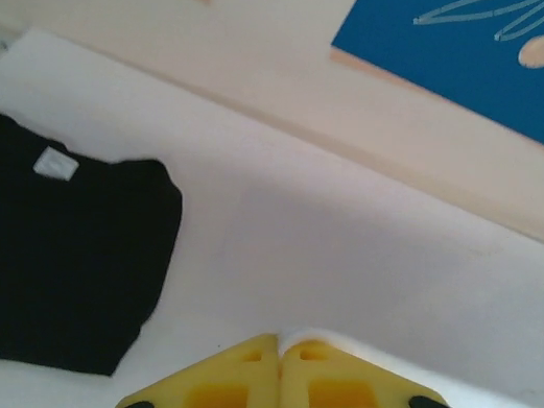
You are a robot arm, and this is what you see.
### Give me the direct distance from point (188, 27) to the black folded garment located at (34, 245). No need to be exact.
Looks like 27 centimeters.

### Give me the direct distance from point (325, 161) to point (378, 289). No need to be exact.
Looks like 17 centimeters.

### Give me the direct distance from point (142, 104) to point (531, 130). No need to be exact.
Looks like 45 centimeters.

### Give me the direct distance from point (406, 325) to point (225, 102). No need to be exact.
Looks like 33 centimeters.

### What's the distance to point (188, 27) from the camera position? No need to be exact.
About 44 centimeters.

